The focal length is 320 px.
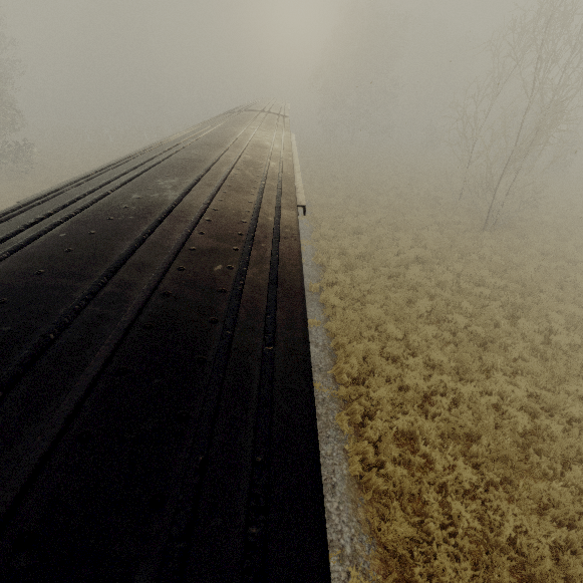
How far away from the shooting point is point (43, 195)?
4.18 meters

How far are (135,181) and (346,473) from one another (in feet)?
20.3

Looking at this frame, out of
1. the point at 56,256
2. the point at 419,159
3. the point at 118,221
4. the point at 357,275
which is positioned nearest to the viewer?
the point at 56,256

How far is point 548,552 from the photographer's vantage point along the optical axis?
5.09m

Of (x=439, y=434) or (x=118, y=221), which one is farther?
(x=439, y=434)

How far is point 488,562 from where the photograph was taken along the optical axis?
17.0 feet

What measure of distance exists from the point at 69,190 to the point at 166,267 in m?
3.05

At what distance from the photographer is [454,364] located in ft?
28.0

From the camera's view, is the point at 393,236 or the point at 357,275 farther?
the point at 393,236

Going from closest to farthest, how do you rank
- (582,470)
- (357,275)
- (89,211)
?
(89,211) → (582,470) → (357,275)

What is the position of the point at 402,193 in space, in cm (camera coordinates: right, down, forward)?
(802, -704, 2306)

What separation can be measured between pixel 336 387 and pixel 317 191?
17.8 meters

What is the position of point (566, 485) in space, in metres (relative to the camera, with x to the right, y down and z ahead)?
(5.63, 3.96, 6.32)

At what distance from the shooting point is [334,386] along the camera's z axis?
8.06 m

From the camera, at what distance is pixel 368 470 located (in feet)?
21.5

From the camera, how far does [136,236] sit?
2.69 m

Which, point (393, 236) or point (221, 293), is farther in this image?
point (393, 236)

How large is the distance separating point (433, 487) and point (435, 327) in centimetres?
503

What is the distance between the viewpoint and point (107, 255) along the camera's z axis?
2.38 metres
